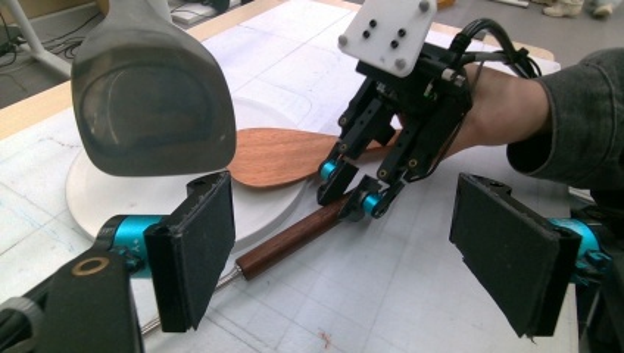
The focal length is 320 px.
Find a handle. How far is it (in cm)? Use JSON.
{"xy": [271, 252], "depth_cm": 22.5}
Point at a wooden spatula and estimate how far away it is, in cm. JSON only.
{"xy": [280, 155], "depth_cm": 28.7}
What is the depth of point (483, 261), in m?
0.086
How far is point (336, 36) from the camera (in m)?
0.534
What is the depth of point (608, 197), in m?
0.353
